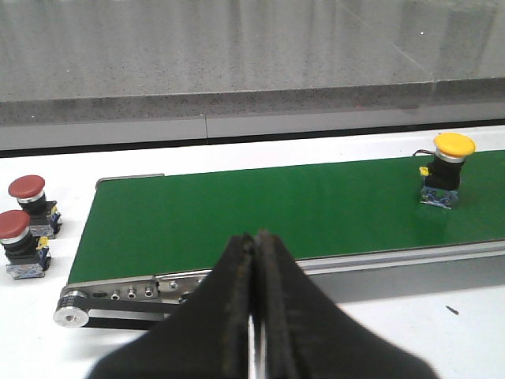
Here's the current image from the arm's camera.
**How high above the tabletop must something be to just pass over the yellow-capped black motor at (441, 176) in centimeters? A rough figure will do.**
14

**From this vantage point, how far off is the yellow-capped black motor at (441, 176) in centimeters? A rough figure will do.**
40

